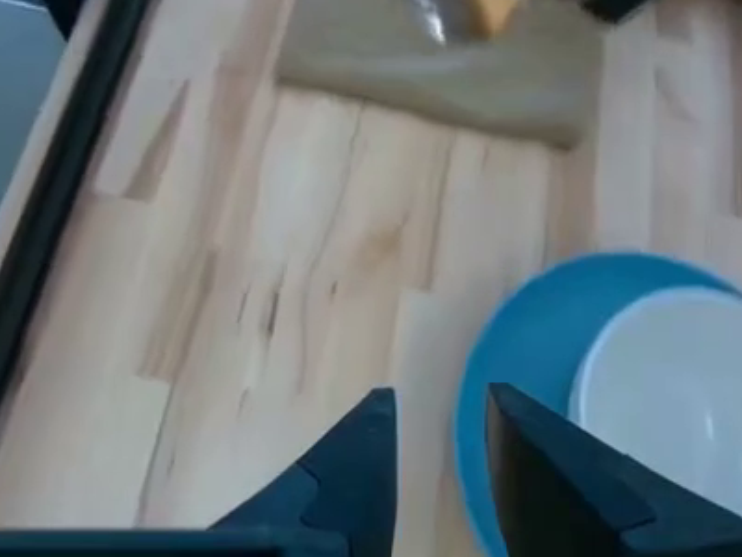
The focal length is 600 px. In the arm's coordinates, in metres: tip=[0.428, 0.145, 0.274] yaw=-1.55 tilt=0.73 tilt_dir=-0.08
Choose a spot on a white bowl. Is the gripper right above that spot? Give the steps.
White bowl: pixel (700, 392)
Where the gripper would land: (359, 503)
Error right in the picture ≈ 0.205 m
Error up in the picture ≈ 0.064 m
Picture right, in the arm's axes = (cos(yaw), sin(yaw)) = (cos(-1.55), sin(-1.55)) = (0.021, -1.000)
Picture up, in the arm's axes = (-sin(yaw), cos(yaw)) = (1.000, 0.021)
Move = error right · picture right + error up · picture up = 0.205 · (0.021, -1.000) + 0.064 · (1.000, 0.021) = (0.068, -0.204) m
Target = tip + move = (0.428, 0.145) + (0.068, -0.204) = (0.496, -0.059) m
Length of the move = √(0.068² + (-0.204)²) = 0.215 m
Lined up (within 0.02 m)? 0.215 ≥ 0.02, so no
